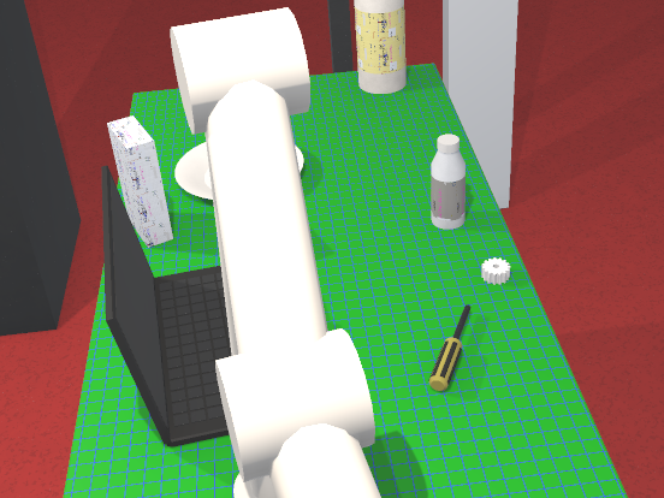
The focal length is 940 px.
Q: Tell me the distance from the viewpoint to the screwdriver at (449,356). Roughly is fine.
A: 110 cm
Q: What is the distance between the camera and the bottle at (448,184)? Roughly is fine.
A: 130 cm
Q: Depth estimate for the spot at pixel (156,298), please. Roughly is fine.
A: 124 cm
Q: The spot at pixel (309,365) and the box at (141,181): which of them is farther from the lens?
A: the box at (141,181)
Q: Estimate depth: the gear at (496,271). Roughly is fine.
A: 123 cm
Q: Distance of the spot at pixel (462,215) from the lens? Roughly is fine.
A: 134 cm
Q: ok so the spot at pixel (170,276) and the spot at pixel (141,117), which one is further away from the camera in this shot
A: the spot at pixel (141,117)
